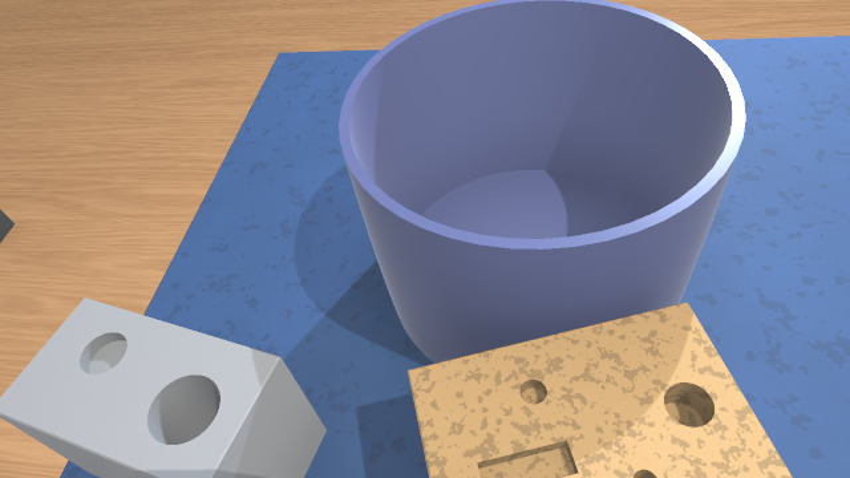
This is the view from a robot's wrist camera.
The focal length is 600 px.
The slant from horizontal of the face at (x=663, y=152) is 88°.
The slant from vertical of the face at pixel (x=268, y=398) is 0°.
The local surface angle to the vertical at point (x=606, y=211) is 90°.
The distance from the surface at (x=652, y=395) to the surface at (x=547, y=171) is 6 inches.
